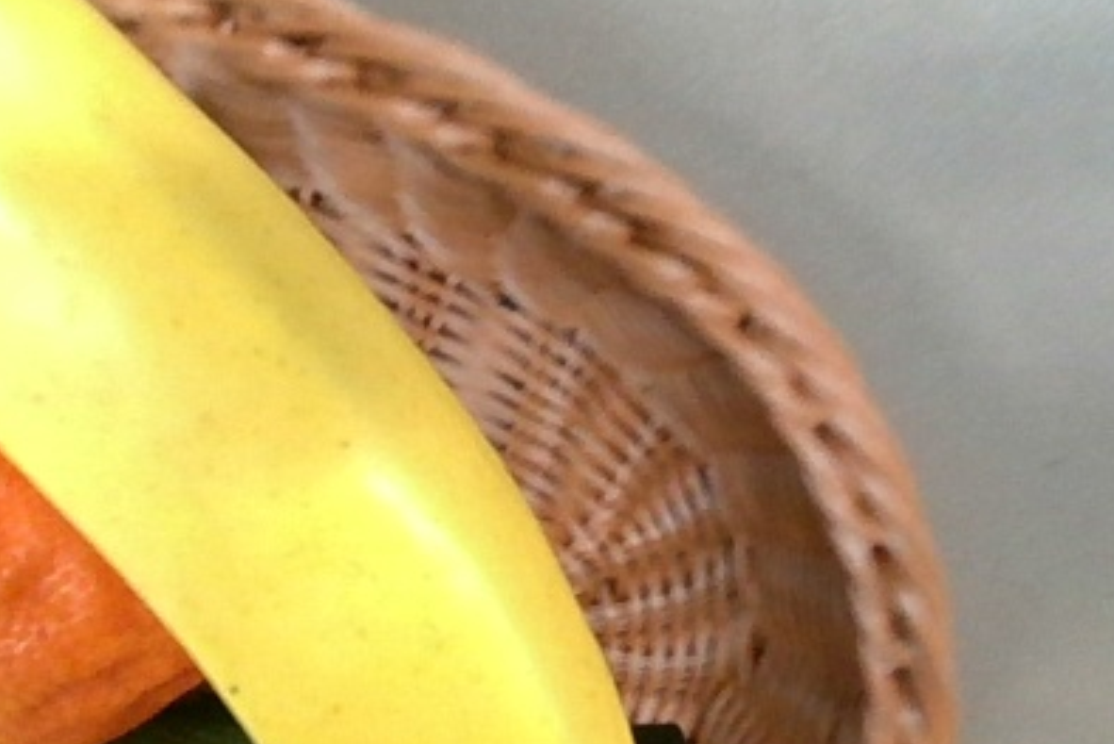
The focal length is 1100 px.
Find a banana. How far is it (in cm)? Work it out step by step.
Pixel: (77, 258)
Edges: (53, 500), (364, 283)
Size in pixels = sqrt((364 - 53)^2 + (500 - 283)^2) = 379 px
Real size ≈ 3.5 cm
Depth = focal length * real size / size in pixels = 1100 * 3.5 / 379 = 10.2 cm
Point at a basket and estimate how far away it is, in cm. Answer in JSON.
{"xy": [694, 437], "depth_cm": 23.2}
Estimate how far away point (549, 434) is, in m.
0.244
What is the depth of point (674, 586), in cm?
24.9
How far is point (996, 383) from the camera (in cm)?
24.7
